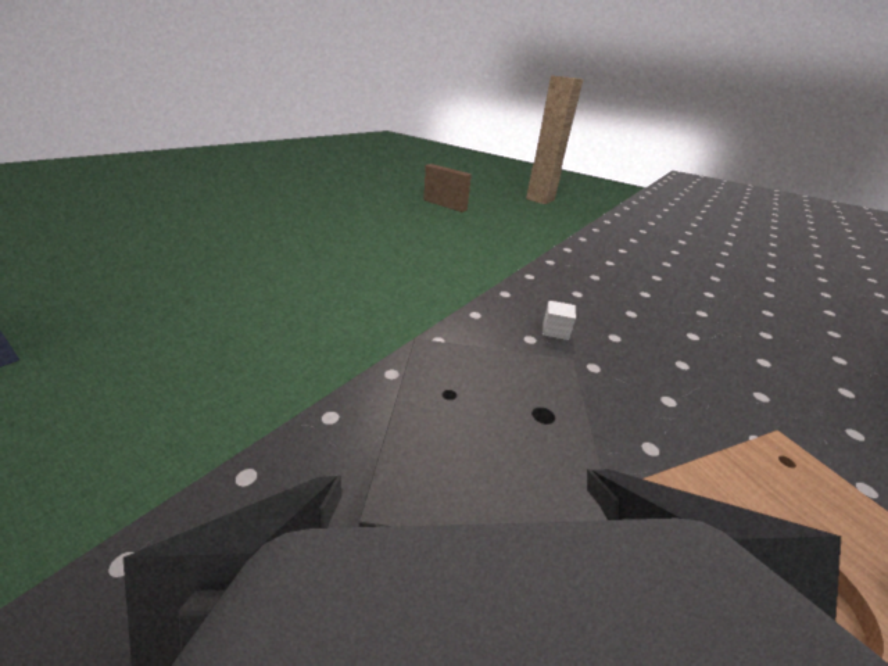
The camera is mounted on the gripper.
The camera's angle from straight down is 56 deg.
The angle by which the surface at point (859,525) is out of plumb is 90 deg.
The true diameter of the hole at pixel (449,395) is 0.009 m.
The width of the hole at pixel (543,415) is 0.013 m.
